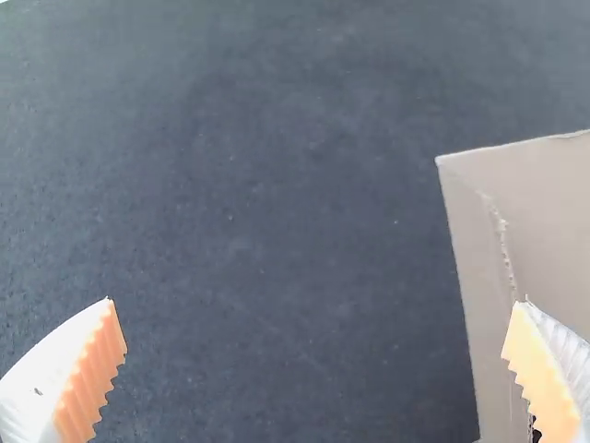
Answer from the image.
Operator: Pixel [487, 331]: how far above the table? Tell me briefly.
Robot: Relative to the table, the height of pixel [487, 331] is 11.7 centimetres.
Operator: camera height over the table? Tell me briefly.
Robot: The lens's height over the table is 29.5 centimetres.
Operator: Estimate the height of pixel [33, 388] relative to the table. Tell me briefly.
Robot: Relative to the table, the height of pixel [33, 388] is 19.7 centimetres.
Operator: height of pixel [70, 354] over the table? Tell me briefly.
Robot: Relative to the table, the height of pixel [70, 354] is 19.0 centimetres.
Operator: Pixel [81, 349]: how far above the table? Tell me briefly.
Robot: Measured up from the table, pixel [81, 349] is at 18.9 centimetres.
